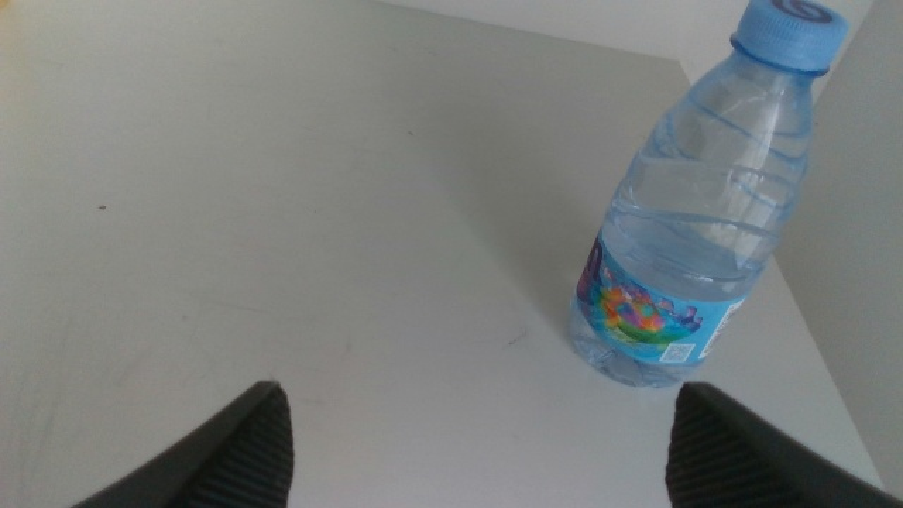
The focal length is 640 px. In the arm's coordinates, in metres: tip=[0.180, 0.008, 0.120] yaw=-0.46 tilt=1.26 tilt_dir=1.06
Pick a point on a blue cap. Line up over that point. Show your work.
Blue cap: pixel (792, 30)
Where the gripper would land: below the picture
Offset right in the picture ≈ 0.090 m
Offset up in the picture ≈ 0.123 m
Picture right, in the arm's axes = (cos(yaw), sin(yaw)) = (cos(-0.46), sin(-0.46)) = (0.896, -0.444)
Picture up, in the arm's axes = (-sin(yaw), cos(yaw)) = (0.444, 0.896)
Move = offset right × picture right + offset up × picture up = 0.090 × (0.896, -0.444) + 0.123 × (0.444, 0.896) = (0.135, 0.070) m
Goal = tip + move = (0.180, 0.008) + (0.135, 0.070) = (0.315, 0.078) m
Distance to move = √(0.135² + 0.070²) = 0.152 m
Lined up to begin with (within 0.02 m)? 0.152 ≥ 0.02, so no
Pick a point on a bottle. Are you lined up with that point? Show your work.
Bottle: pixel (707, 192)
Where the gripper would land: below the picture
Offset right in the picture ≈ 0.086 m
Offset up in the picture ≈ 0.119 m
Picture right, in the arm's axes = (cos(yaw), sin(yaw)) = (cos(-0.46), sin(-0.46)) = (0.896, -0.444)
Picture up, in the arm's axes = (-sin(yaw), cos(yaw)) = (0.444, 0.896)
Move = offset right × picture right + offset up × picture up = 0.086 × (0.896, -0.444) + 0.119 × (0.444, 0.896) = (0.130, 0.068) m
Goal = tip + move = (0.180, 0.008) + (0.130, 0.068) = (0.310, 0.076) m
Distance to move = √(0.130² + 0.068²) = 0.147 m
Lined up (within 0.02 m)? 0.147 ≥ 0.02, so no
